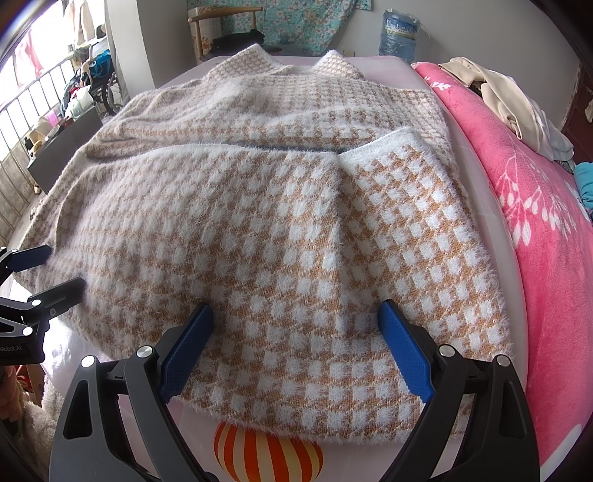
Question: the fuzzy tan-and-white houndstooth sweater at pixel x=278, y=230 further from lens than the spot at x=332, y=431
Answer: Yes

Question: From where this photo was taken, how far away is the spot at x=421, y=70 (m)?
Answer: About 0.38 m

Question: How far does the camera sit from the spot at x=219, y=137 (m)?
Answer: About 0.16 m

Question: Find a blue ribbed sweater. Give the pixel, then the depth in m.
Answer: No blue ribbed sweater in view, so I can't say.

